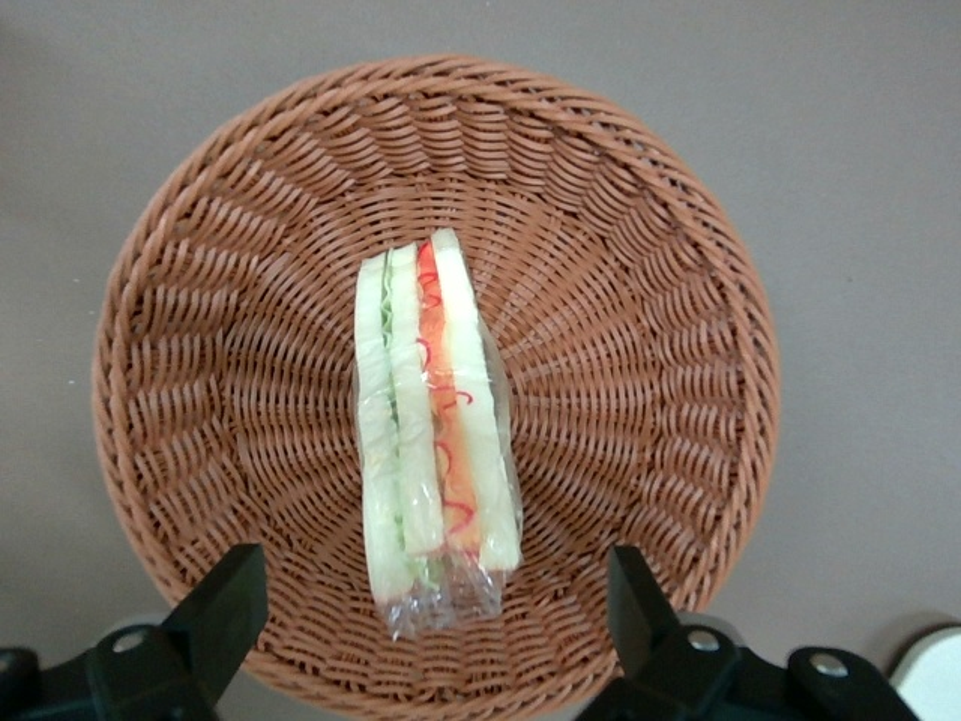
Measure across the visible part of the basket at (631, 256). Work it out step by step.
Real size ≈ 29.2 cm
Edges: (93, 388), (778, 388)
Size in the image = 778 − 93 = 685 px
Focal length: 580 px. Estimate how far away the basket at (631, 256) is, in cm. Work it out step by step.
Distance = focal length × real size ÷ size in the image = 580 × 29.2 ÷ 685 = 24.7 cm
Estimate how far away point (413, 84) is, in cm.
22.8
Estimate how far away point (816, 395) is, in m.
0.304
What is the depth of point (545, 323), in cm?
28.2
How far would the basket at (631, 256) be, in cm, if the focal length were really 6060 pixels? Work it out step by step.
Distance = focal length × real size ÷ size in the image = 6060 × 29.2 ÷ 685 = 258.3 cm
